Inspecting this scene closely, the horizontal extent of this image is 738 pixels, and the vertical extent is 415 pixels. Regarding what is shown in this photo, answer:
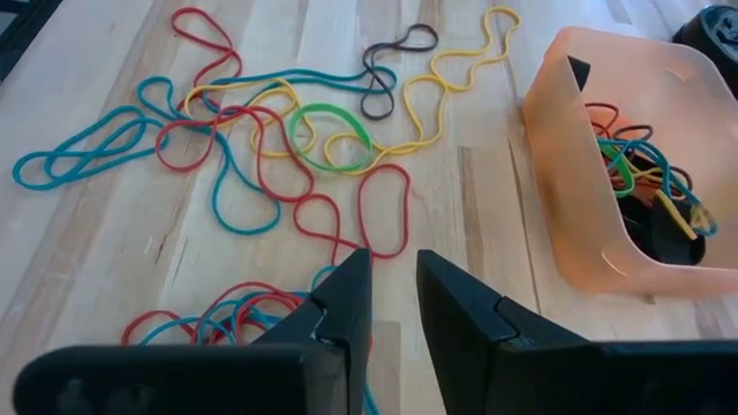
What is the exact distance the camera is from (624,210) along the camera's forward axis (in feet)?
0.85

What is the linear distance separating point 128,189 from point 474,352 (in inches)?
9.10

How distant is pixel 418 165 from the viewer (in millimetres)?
272

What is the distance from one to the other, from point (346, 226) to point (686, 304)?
236 mm

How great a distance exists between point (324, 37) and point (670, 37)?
15.18 inches

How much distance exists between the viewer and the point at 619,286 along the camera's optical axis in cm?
22.0

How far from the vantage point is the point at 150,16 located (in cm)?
30.0

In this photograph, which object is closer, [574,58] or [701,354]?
[701,354]

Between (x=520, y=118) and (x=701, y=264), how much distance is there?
0.535ft

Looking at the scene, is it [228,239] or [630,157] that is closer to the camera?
[228,239]

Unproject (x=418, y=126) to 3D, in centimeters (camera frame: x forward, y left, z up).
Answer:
(28.8, -3.9, 6.1)

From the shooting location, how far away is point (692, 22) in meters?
0.39

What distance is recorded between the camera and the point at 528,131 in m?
0.30

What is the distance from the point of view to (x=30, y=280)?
194mm

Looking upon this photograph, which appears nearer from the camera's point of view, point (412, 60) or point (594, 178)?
point (594, 178)

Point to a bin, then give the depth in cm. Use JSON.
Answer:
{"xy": [577, 163], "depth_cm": 23.3}

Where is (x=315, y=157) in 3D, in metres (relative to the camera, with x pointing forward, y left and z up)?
(0.260, 0.036, 0.033)

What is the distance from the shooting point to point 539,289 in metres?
0.24
